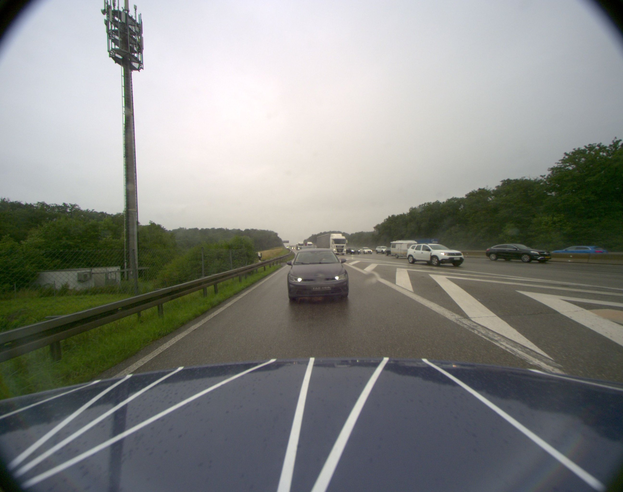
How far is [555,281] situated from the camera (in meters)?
8.68

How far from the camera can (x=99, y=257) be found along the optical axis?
114 ft

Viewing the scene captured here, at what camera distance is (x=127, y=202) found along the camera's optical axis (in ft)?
117

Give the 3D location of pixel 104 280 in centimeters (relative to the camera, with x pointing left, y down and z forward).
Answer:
(2950, 451, 3101)

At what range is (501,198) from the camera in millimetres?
67734

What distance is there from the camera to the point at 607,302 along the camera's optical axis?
5494mm

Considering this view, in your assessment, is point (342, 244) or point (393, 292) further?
point (342, 244)

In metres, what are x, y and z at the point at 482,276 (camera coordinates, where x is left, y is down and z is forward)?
(-7.88, 1.30, 10.14)

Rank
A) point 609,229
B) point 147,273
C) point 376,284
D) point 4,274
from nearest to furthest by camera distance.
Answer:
point 376,284 → point 4,274 → point 147,273 → point 609,229

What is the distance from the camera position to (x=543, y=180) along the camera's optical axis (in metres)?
56.0

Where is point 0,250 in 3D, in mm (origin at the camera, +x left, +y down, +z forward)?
(35138, 225, 24597)

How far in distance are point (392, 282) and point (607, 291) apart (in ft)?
20.4

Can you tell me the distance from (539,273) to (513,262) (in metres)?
10.2

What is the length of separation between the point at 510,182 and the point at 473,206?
57.5 ft

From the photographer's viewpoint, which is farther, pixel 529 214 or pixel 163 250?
pixel 529 214

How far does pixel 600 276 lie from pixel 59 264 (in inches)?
2068

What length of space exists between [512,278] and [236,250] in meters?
14.0

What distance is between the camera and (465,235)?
256ft

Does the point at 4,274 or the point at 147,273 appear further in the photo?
the point at 147,273

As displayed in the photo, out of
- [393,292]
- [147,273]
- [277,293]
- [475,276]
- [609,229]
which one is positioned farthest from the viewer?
[609,229]

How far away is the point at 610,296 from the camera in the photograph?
239 inches

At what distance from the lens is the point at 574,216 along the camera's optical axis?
51.7 metres

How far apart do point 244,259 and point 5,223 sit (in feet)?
241
